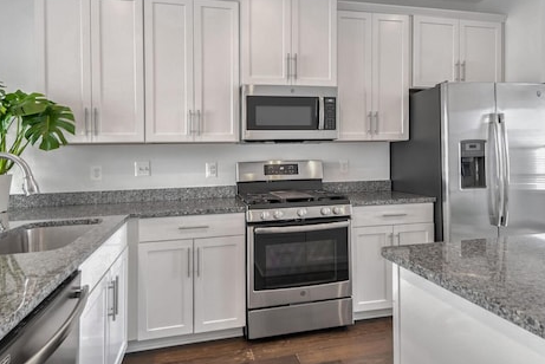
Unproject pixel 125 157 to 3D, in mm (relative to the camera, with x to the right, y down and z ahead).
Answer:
(-1108, -187, 2744)

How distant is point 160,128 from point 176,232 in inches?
29.1

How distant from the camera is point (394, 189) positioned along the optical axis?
3.26 m

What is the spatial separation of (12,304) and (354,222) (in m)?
2.16

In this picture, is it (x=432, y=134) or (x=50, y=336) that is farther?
(x=432, y=134)

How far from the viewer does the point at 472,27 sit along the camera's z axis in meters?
3.04

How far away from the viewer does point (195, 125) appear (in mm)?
2560

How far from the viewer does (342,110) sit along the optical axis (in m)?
2.86

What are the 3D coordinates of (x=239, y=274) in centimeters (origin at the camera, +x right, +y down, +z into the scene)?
(-22, 61, 244)

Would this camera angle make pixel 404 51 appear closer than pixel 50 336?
No

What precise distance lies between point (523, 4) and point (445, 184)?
177cm

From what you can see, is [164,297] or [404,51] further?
[404,51]

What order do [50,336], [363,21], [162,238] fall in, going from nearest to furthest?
[50,336] → [162,238] → [363,21]

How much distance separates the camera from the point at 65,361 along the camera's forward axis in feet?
3.79

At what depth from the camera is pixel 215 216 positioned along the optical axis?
239 centimetres

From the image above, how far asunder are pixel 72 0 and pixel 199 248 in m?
1.80

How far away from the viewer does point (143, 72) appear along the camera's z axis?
2.45 meters

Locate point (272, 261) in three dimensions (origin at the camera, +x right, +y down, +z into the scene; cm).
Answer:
(0, 52, 244)

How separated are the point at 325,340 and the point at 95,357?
1483 millimetres

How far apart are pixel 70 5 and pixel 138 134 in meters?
0.92

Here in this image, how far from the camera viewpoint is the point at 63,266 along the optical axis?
1144 mm

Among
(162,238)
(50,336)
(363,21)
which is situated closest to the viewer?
(50,336)

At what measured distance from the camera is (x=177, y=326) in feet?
7.77
